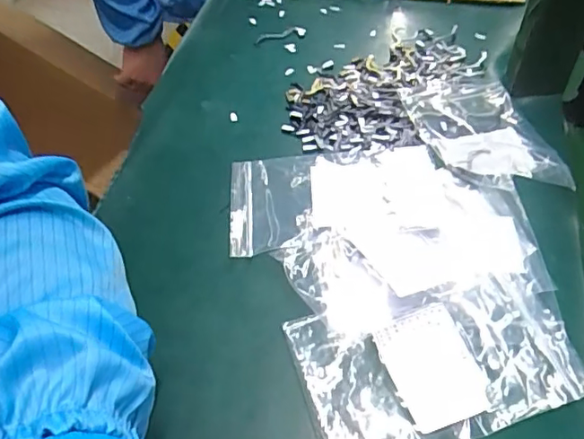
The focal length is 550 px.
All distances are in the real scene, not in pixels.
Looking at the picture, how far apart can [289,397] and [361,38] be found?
37.5 centimetres

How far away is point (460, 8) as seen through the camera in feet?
1.923

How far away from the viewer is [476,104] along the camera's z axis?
0.469 meters

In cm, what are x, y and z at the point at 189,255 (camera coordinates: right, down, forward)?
(-6.7, 2.5, 38.2)

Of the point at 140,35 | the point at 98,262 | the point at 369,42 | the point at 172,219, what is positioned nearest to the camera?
the point at 98,262

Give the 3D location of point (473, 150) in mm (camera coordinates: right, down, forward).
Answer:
(142, -53, 422)

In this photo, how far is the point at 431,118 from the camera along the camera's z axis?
453 mm

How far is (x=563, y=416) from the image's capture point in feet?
0.928

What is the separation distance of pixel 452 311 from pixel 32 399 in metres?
0.229

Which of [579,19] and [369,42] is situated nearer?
[579,19]

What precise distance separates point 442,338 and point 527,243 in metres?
0.093

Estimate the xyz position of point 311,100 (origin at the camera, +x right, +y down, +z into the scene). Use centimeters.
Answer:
(1.9, -10.1, 48.1)

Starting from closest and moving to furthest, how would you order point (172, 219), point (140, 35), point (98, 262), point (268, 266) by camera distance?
point (98, 262) → point (268, 266) → point (172, 219) → point (140, 35)

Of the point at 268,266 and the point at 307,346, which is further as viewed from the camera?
the point at 268,266

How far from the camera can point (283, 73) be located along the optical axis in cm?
51.6

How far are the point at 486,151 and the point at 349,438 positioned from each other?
249 millimetres

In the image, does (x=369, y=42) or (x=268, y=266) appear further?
(x=369, y=42)

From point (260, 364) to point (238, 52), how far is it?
1.087 feet

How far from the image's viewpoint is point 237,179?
422 millimetres

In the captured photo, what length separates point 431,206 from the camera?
1.238 ft

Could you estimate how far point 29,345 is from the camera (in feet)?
0.763

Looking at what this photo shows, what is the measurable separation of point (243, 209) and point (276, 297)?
0.256 ft

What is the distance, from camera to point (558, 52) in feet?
1.412
